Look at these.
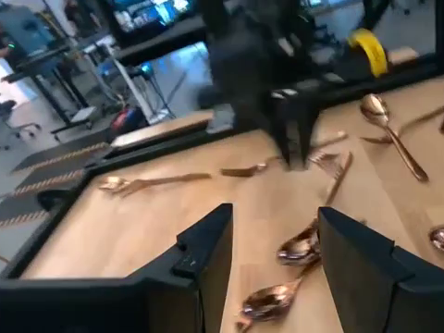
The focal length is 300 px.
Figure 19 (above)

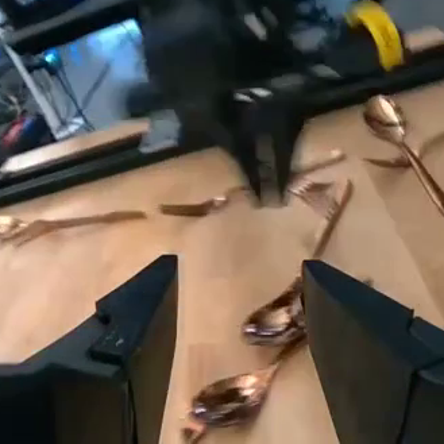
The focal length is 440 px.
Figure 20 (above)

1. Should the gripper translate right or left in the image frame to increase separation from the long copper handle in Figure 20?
Left.
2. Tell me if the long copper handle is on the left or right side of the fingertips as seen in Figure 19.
Right.
